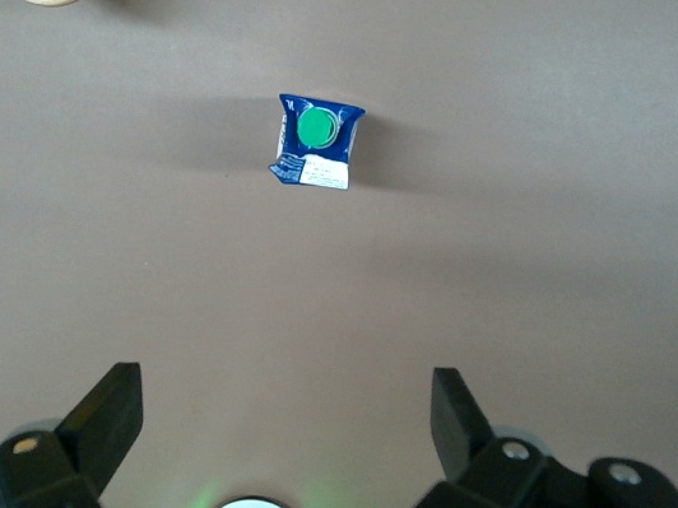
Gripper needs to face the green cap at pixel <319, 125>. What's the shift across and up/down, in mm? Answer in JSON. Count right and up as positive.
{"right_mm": 10, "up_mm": 107}
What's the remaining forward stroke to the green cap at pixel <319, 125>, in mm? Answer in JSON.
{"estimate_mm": 232}
